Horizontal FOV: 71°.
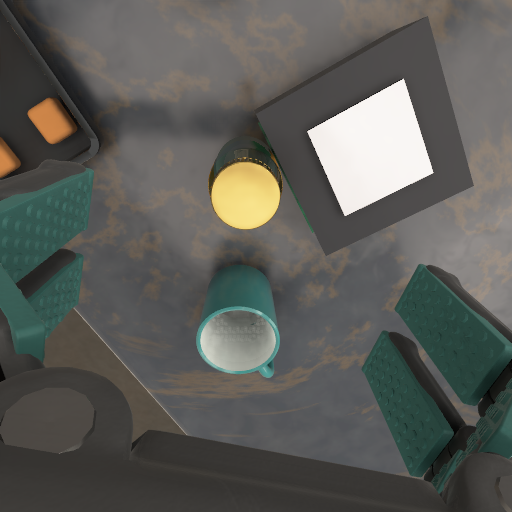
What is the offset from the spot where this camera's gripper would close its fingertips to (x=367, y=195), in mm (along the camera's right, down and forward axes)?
(99, -61, 177)

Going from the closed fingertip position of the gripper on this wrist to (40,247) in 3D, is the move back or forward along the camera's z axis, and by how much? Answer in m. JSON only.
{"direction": "back", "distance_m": 0.040}

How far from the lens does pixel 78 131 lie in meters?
0.35

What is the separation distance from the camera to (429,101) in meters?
0.28

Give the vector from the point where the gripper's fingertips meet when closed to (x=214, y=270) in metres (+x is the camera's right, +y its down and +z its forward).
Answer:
(-0.045, 0.007, 0.287)

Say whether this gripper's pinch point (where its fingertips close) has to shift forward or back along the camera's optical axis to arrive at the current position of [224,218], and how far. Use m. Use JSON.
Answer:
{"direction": "forward", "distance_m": 0.135}

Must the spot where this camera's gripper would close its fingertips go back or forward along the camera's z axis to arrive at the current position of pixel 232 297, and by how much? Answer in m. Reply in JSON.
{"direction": "forward", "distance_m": 0.212}

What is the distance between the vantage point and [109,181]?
0.37m

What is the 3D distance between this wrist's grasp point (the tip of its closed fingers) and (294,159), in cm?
19.4

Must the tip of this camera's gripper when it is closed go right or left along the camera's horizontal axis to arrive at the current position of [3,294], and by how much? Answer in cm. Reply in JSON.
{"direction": "left", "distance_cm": 3.2}

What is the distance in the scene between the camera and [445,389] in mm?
504

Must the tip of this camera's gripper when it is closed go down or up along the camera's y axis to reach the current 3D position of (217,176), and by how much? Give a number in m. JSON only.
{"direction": "up", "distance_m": 0.065}

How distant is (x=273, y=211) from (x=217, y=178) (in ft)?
0.15

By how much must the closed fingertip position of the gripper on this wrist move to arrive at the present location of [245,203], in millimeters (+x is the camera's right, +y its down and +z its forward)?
(-4, -48, 131)

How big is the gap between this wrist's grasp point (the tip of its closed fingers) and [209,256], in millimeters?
284

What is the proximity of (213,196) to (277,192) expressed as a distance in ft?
0.15

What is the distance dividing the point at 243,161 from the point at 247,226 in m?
0.05

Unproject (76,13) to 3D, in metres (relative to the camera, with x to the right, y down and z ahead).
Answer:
(-0.155, -0.210, 0.309)

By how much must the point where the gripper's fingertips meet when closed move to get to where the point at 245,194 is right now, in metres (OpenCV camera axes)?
(-0.004, -0.054, 0.128)

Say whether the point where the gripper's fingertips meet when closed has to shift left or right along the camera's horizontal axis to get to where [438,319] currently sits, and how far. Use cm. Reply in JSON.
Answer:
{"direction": "right", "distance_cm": 6.0}
